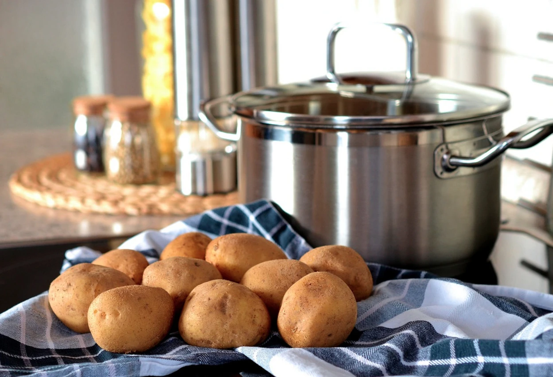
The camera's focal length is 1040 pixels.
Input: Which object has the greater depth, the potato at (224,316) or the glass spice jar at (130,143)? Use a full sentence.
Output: Checking the potato at (224,316) against the glass spice jar at (130,143), the farther from the camera turns out to be the glass spice jar.
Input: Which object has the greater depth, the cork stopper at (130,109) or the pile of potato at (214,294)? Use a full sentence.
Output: Checking the cork stopper at (130,109) against the pile of potato at (214,294), the farther from the camera turns out to be the cork stopper.
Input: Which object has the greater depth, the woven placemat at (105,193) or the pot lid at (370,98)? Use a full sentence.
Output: Checking the woven placemat at (105,193) against the pot lid at (370,98), the farther from the camera turns out to be the woven placemat.
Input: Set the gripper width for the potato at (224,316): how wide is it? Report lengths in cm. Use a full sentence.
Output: The real width of the potato at (224,316) is roughly 6.6 centimetres.
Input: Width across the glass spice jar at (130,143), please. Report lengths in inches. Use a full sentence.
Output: The glass spice jar at (130,143) measures 2.5 inches across.
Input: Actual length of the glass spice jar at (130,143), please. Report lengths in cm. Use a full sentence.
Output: The longest side of the glass spice jar at (130,143) is approximately 10.7 centimetres.
